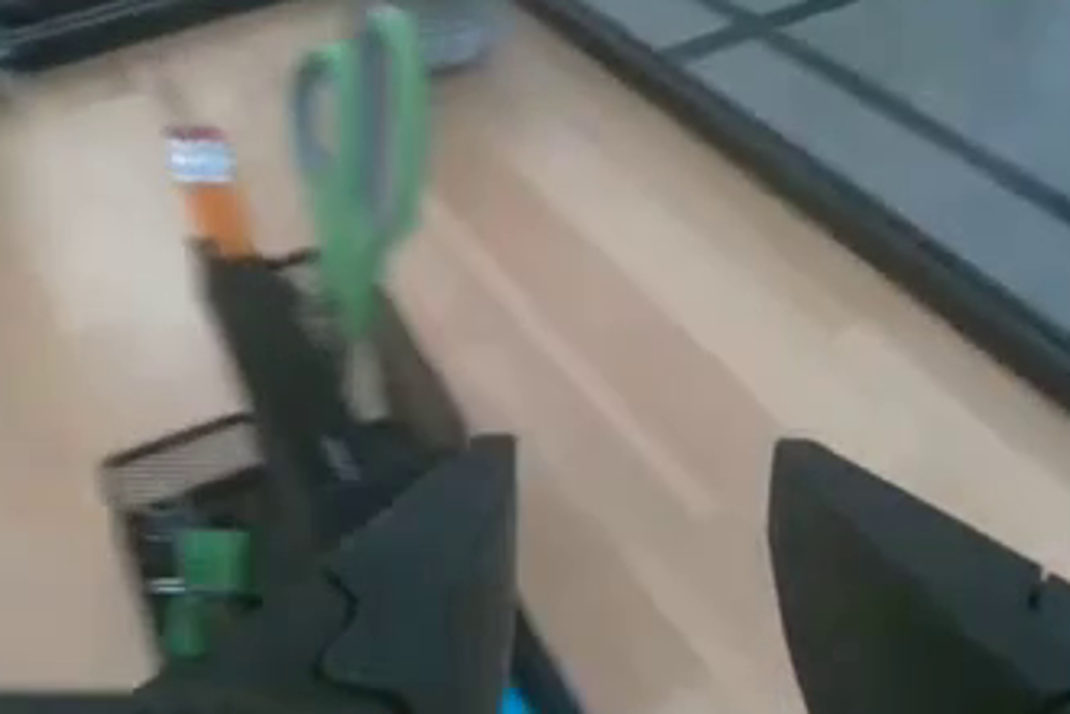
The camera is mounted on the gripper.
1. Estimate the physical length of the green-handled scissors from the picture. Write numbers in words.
ten centimetres
